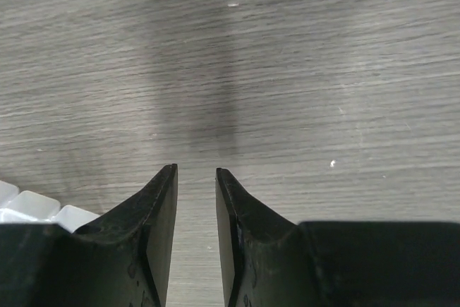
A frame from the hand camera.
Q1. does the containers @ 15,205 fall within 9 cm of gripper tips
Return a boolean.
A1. False

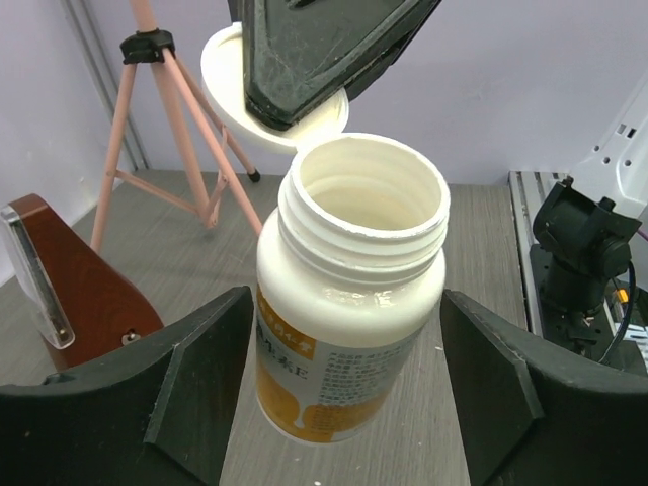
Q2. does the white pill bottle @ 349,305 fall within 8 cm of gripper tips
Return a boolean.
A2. True

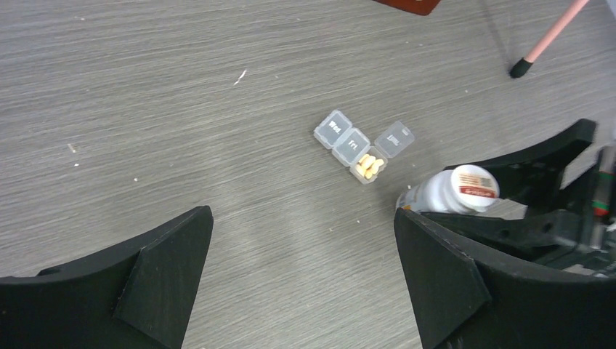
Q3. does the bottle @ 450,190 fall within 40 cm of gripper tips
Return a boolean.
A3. True

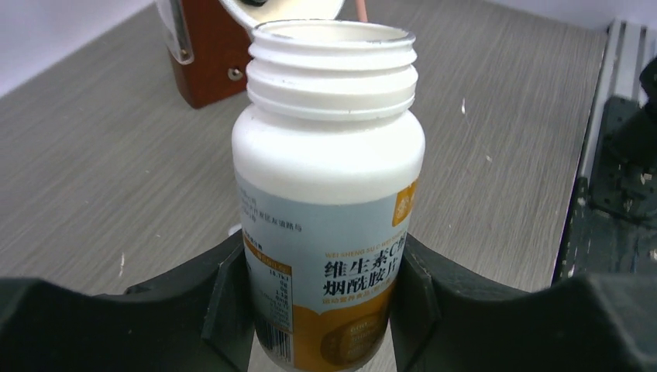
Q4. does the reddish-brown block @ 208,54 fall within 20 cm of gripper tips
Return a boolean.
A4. False

